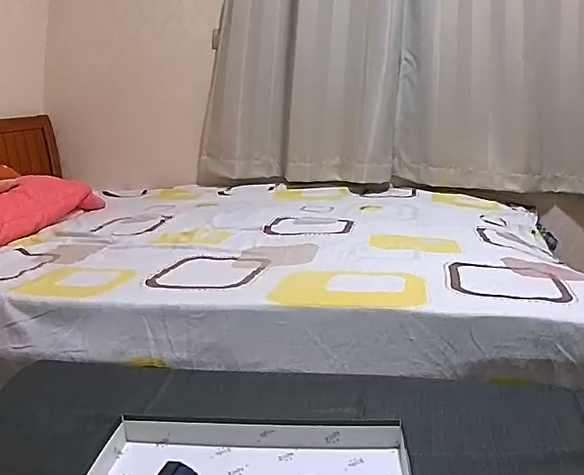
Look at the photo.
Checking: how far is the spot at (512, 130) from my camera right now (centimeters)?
196.7
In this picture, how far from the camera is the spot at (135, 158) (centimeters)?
243.0
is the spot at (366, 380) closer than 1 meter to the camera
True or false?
True.
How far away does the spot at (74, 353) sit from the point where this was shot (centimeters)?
91.6
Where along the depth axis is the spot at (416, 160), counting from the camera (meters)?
2.100
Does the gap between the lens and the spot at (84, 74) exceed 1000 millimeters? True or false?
True.
